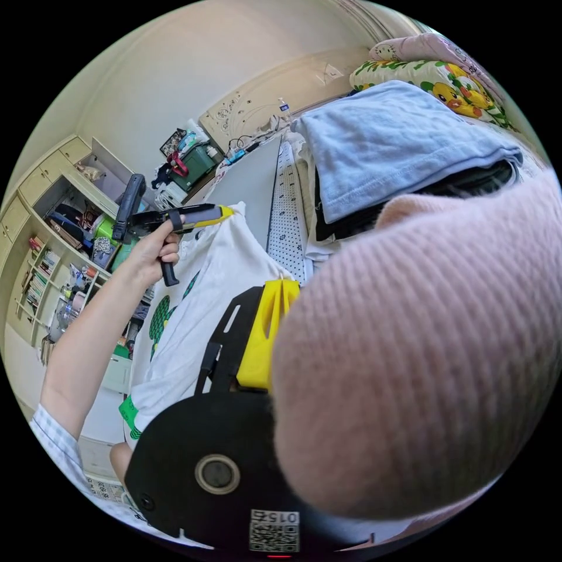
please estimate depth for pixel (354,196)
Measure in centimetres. 21.9 cm
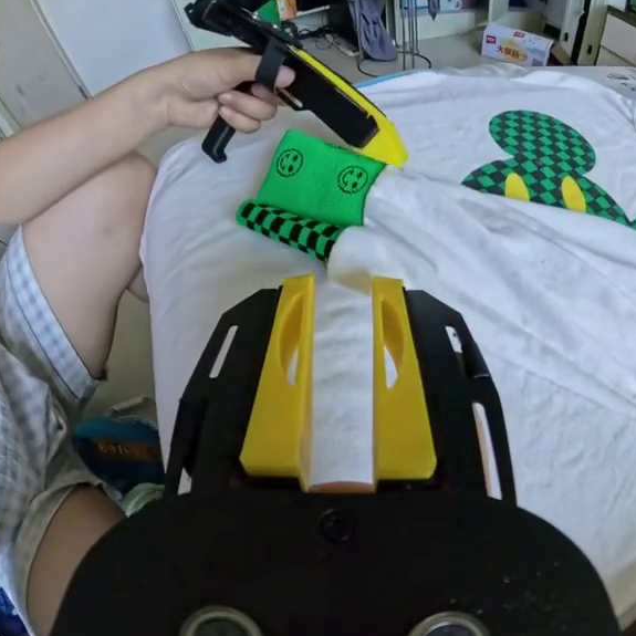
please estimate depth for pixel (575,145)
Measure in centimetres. 32.7 cm
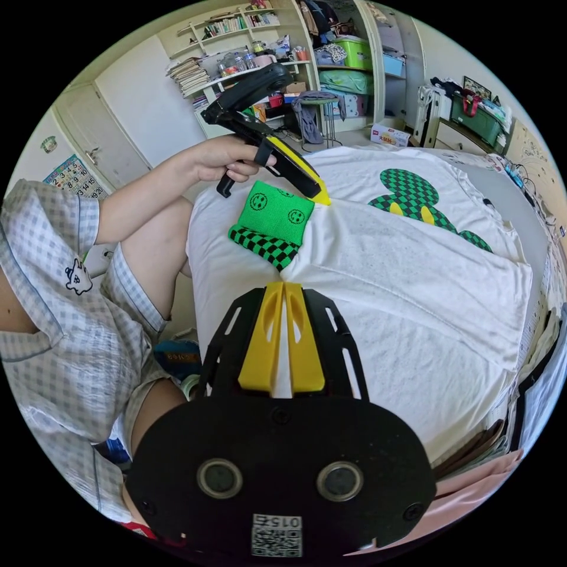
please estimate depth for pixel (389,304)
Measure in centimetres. 22.8 cm
